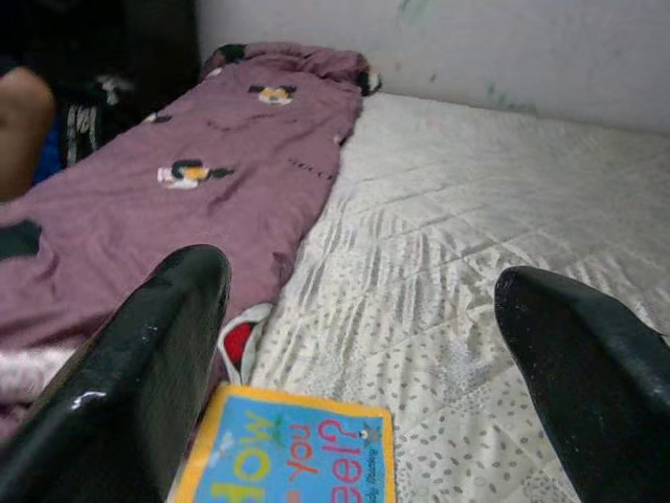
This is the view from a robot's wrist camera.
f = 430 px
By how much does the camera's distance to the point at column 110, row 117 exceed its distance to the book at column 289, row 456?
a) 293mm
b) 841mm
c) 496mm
b) 841mm
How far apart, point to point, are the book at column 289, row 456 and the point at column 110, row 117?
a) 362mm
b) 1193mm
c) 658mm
b) 1193mm
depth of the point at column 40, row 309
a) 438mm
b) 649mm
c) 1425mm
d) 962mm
a) 438mm
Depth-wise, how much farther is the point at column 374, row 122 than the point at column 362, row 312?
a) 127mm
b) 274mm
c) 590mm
c) 590mm
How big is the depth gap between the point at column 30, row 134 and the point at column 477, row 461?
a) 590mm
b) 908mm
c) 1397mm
a) 590mm
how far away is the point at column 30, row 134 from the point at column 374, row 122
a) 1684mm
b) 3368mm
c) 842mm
c) 842mm
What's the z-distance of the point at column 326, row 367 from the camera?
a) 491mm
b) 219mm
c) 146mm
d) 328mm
a) 491mm
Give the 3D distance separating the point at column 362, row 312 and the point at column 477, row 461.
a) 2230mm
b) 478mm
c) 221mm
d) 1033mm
c) 221mm
